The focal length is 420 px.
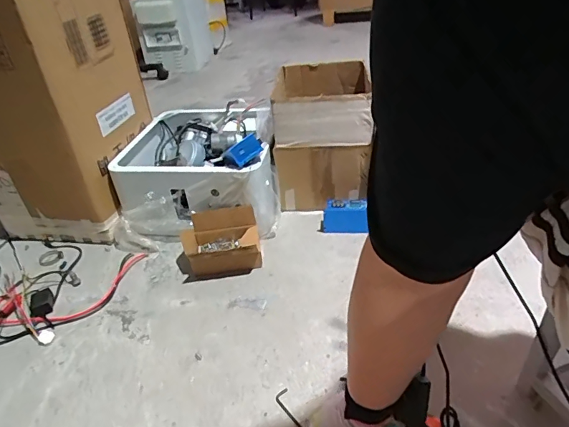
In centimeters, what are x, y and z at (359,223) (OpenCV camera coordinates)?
(18.6, 2.6, 105.0)

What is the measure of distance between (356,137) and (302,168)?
6.17 inches

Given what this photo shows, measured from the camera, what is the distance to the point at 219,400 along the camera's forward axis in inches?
28.90

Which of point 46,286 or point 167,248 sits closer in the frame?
point 46,286

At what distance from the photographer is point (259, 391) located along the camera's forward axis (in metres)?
0.724

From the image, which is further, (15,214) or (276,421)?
(15,214)

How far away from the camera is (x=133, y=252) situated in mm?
1045

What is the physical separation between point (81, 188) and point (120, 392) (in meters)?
0.612

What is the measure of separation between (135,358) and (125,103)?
0.633 meters

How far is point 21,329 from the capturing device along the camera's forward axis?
859 millimetres

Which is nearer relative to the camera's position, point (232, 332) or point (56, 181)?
point (232, 332)

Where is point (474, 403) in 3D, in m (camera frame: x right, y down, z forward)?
(0.302, 0.302, 0.669)

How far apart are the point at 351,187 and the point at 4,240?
90.1 cm

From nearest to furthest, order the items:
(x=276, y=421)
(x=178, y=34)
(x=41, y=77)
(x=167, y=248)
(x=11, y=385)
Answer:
(x=276, y=421) < (x=11, y=385) < (x=41, y=77) < (x=167, y=248) < (x=178, y=34)

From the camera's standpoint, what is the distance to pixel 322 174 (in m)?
1.092

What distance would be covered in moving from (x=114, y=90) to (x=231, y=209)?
0.431 metres

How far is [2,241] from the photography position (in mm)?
1074

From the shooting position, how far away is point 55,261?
1.021 m

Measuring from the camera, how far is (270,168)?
108.9cm

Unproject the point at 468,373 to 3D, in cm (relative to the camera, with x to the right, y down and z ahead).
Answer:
(31.2, 27.2, 71.6)

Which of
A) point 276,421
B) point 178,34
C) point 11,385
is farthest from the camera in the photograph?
point 178,34

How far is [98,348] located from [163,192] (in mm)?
375

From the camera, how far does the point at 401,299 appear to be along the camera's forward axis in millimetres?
394
